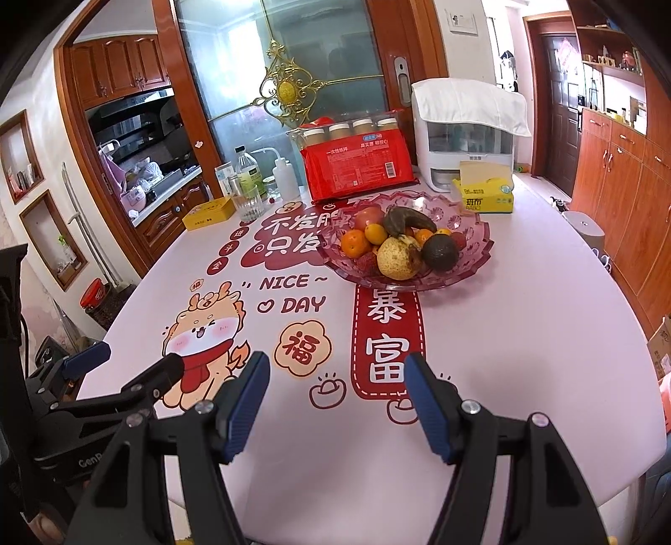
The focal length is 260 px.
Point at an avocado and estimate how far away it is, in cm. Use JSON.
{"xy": [440, 253], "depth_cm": 33.7}
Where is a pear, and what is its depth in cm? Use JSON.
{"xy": [397, 262], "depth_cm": 35.2}
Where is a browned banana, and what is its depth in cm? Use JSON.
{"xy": [404, 221], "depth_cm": 36.8}
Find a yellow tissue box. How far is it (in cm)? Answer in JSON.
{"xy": [487, 193], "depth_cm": 46.4}
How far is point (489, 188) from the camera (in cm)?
46.5
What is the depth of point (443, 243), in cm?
33.7
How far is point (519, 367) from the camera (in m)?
0.249
